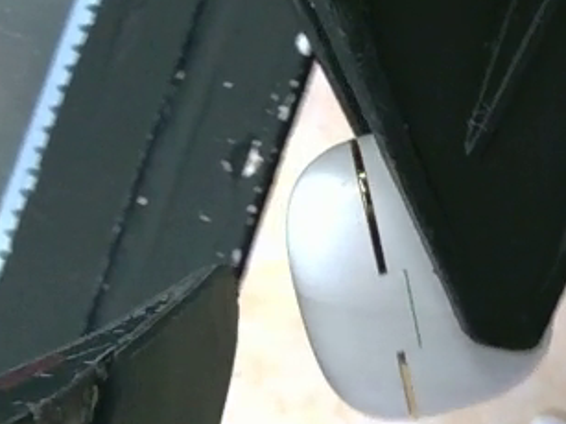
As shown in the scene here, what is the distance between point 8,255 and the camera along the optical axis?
1.417ft

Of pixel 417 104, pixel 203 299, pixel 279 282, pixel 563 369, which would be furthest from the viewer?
pixel 279 282

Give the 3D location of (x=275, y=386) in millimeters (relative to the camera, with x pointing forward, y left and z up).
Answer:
(383, 1, -81)

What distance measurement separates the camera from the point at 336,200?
0.130 meters

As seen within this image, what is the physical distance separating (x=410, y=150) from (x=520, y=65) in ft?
0.064

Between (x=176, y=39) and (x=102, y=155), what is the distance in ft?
0.222

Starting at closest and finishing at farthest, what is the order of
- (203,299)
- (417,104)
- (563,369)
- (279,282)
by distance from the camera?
1. (417,104)
2. (203,299)
3. (563,369)
4. (279,282)

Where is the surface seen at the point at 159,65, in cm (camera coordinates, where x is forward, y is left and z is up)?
(41.3, 5.9, 7.3)

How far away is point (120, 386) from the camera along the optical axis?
101 millimetres

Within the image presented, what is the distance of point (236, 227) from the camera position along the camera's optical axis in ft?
1.298

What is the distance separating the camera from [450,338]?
13.2cm

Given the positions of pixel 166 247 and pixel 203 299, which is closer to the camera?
pixel 203 299

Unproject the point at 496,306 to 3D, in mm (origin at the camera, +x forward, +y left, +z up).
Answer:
(125, -34, -15)

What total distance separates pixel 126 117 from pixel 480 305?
0.317 meters

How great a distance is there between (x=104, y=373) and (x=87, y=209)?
32.7 centimetres

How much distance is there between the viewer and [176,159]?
409 millimetres

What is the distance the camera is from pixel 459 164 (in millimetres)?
115

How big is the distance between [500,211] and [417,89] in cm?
2.4

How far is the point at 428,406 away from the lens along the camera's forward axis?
13.9 cm

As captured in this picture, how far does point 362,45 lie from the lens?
0.337ft

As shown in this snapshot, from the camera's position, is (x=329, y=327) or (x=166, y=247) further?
(x=166, y=247)
